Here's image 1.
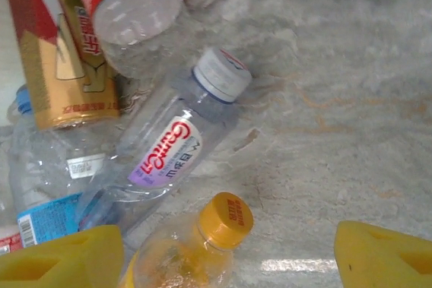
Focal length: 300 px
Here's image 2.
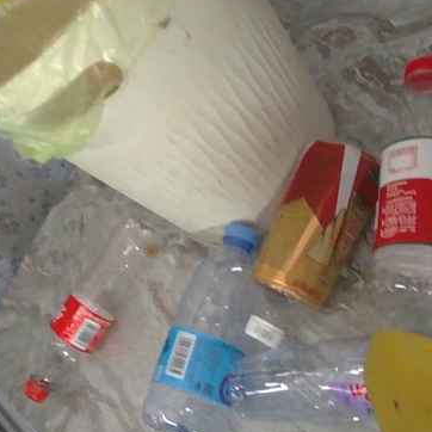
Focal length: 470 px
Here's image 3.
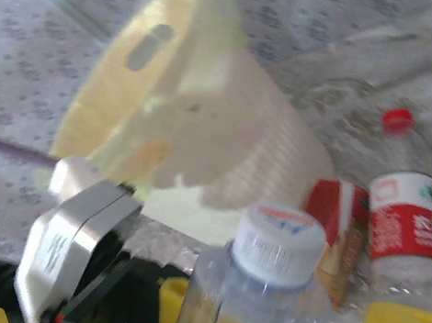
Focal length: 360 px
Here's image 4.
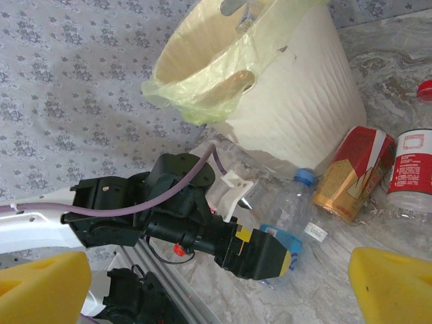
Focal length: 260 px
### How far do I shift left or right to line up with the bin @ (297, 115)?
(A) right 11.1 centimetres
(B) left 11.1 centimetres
A

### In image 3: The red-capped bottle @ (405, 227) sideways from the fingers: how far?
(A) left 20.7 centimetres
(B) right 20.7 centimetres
B

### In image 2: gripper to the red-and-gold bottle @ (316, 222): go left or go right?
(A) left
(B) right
B

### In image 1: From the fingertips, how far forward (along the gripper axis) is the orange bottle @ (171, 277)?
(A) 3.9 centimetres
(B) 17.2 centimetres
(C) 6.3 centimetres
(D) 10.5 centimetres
C

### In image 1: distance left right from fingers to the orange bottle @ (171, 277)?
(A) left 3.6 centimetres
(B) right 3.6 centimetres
A

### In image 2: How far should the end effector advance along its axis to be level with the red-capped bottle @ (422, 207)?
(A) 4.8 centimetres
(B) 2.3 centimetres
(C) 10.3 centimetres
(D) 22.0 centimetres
D

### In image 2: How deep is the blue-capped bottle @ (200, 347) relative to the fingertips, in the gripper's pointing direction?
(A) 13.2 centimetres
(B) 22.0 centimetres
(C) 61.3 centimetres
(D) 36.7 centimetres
B

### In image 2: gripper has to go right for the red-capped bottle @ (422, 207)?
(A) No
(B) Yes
B

